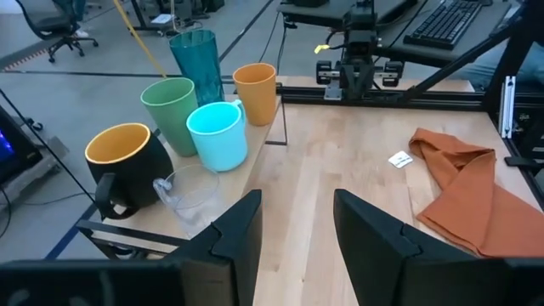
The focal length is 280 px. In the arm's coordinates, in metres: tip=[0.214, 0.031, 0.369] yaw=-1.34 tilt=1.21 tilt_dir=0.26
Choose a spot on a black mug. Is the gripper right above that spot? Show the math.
Black mug: at (127, 157)
Going straight down, the gripper lands: below the picture
Gap right in the picture ~ -0.208 m
Gap up in the picture ~ 0.192 m
Picture right, in the arm's axes = (cos(yaw), sin(yaw)) = (cos(-1.34), sin(-1.34)) = (0.229, -0.973)
Picture up, in the arm's axes = (-sin(yaw), cos(yaw)) = (0.973, 0.229)
Move = gap right * picture right + gap up * picture up = -0.208 * (0.229, -0.973) + 0.192 * (0.973, 0.229) = (0.139, 0.246) m
Target = tip + move = (0.214, 0.031) + (0.139, 0.246) = (0.353, 0.277) m
Distance to move = sqrt(0.139**2 + 0.246**2) = 0.283 m
Lined up (within 0.02 m)? 0.283 >= 0.02, so no
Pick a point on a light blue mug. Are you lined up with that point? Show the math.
Light blue mug: at (216, 121)
Going straight down, the gripper lands: below the picture
Gap right in the picture ~ -0.121 m
Gap up in the picture ~ 0.313 m
Picture right, in the arm's axes = (cos(yaw), sin(yaw)) = (cos(-1.34), sin(-1.34)) = (0.229, -0.973)
Picture up, in the arm's axes = (-sin(yaw), cos(yaw)) = (0.973, 0.229)
Move = gap right * picture right + gap up * picture up = -0.121 * (0.229, -0.973) + 0.313 * (0.973, 0.229) = (0.277, 0.189) m
Target = tip + move = (0.214, 0.031) + (0.277, 0.189) = (0.491, 0.220) m
Distance to move = sqrt(0.277**2 + 0.189**2) = 0.335 m
Lined up (within 0.02 m)? 0.335 >= 0.02, so no
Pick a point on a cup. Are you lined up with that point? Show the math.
Cup: at (174, 89)
Going straight down, the gripper lands: below the picture
Gap right in the picture ~ -0.188 m
Gap up in the picture ~ 0.350 m
Picture right, in the arm's axes = (cos(yaw), sin(yaw)) = (cos(-1.34), sin(-1.34)) = (0.229, -0.973)
Picture up, in the arm's axes = (-sin(yaw), cos(yaw)) = (0.973, 0.229)
Move = gap right * picture right + gap up * picture up = -0.188 * (0.229, -0.973) + 0.350 * (0.973, 0.229) = (0.297, 0.263) m
Target = tip + move = (0.214, 0.031) + (0.297, 0.263) = (0.511, 0.294) m
Distance to move = sqrt(0.297**2 + 0.263**2) = 0.397 m
Lined up (within 0.02 m)? 0.397 >= 0.02, so no
